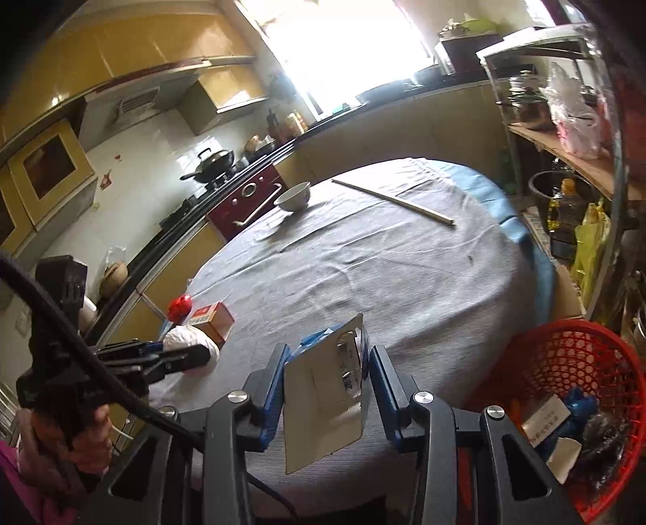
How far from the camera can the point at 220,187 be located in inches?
45.00

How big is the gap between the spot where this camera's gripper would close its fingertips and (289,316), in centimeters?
22.9

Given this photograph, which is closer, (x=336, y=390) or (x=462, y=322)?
(x=336, y=390)

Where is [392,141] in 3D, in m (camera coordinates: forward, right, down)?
(1.316, 0.406, -0.875)

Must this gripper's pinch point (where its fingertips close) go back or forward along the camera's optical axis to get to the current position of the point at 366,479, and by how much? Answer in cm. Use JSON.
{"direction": "forward", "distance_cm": 2.2}

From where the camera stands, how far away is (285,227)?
64.1 cm

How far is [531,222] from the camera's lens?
733 mm

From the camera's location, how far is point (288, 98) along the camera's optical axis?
1722mm

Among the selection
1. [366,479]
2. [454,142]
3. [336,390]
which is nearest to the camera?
[336,390]

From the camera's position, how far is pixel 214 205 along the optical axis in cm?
95.9

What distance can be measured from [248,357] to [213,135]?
1961 millimetres

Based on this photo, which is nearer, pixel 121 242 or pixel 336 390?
pixel 336 390

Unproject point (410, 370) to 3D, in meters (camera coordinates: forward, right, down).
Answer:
(0.200, 0.074, 0.076)

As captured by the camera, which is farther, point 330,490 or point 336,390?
point 330,490

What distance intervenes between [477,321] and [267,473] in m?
0.24

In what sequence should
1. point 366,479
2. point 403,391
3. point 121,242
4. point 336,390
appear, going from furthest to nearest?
point 121,242 → point 366,479 → point 336,390 → point 403,391

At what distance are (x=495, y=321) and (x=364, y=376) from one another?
15.4 cm

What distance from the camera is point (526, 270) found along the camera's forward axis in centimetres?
19.3

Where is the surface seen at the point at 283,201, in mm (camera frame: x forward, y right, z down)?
(649, -118, -225)

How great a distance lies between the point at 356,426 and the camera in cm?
9.3

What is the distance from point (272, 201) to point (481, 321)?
122.6 centimetres

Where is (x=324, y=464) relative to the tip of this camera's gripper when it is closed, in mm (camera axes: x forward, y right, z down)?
(42, -3, 118)

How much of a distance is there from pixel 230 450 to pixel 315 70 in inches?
94.70

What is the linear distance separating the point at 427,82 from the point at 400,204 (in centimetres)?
148.4

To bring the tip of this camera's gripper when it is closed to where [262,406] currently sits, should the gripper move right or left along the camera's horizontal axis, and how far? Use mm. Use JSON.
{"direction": "left", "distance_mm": 22}

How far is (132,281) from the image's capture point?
641mm

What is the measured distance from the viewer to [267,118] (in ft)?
5.97
